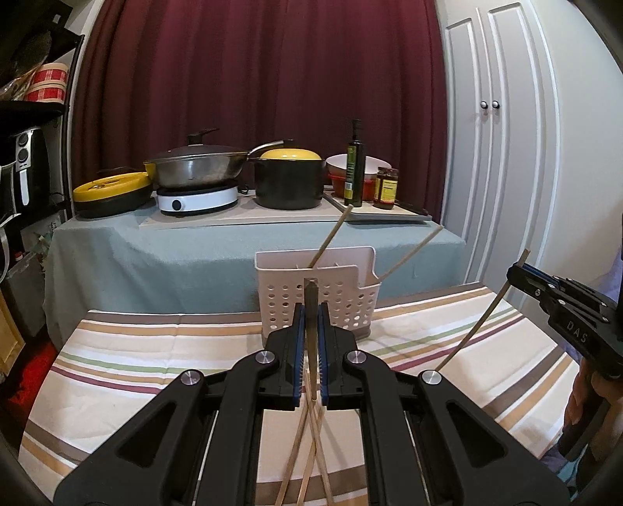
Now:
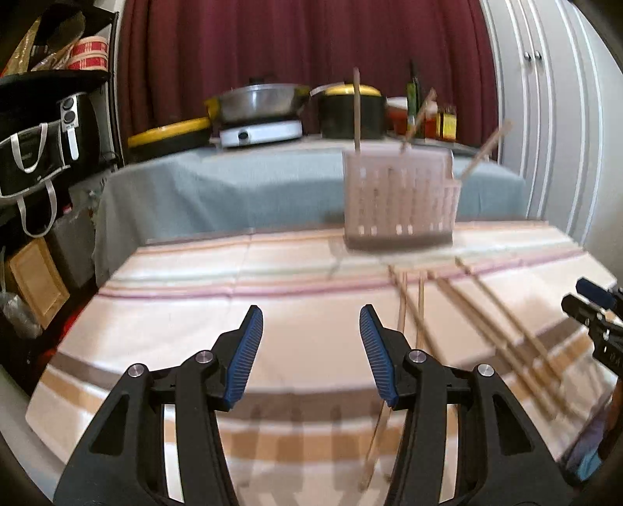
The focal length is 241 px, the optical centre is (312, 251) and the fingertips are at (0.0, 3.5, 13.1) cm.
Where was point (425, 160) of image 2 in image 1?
[339, 269]
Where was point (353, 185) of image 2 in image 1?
[264, 295]
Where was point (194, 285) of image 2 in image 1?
[131, 376]
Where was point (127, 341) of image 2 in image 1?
[85, 423]
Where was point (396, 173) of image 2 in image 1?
[307, 283]
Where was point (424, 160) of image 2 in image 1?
[337, 269]
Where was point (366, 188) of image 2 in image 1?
[277, 298]
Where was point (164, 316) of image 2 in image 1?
[110, 404]
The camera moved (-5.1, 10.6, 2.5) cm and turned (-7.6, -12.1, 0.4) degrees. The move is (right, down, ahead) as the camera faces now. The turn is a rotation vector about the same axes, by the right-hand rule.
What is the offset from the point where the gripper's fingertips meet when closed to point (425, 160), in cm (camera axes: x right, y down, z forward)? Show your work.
Same point in image 1: (339, 269)
Lens distortion: too large to triangulate
Depth by eye ≈ 28.4 cm
Right of the camera ≈ 15.4 cm
Down from the camera ≈ -12.5 cm
From the fingertips = (right, down, depth) - fingertips = (15.4, -12.5, 28.4) - (0.0, 3.5, 13.1) = (15.4, -16.0, 15.3) cm
If I closed now, would that point be between the fingertips? no
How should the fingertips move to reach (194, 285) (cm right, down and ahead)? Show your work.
Same point in image 1: (131, 376)
Lens distortion: too large to triangulate
Depth by eye ≈ 30.3 cm
Right of the camera ≈ -16.2 cm
Down from the camera ≈ 4.7 cm
From the fingertips = (right, down, depth) - fingertips = (-16.2, 4.7, 30.3) - (0.0, 3.5, 13.1) = (-16.2, 1.2, 17.2) cm
If I closed now, would that point be between the fingertips? no
